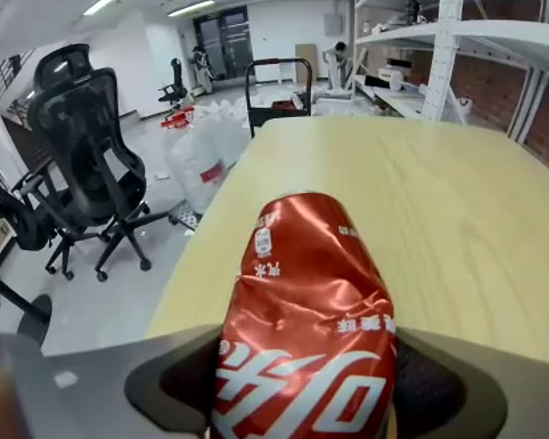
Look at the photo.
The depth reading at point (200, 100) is 509.2 centimetres.
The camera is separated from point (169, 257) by 116.3 centimetres.
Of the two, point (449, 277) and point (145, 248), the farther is point (145, 248).
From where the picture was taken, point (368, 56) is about 303.6 centimetres away.
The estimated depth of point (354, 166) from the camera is 22.8 centimetres.
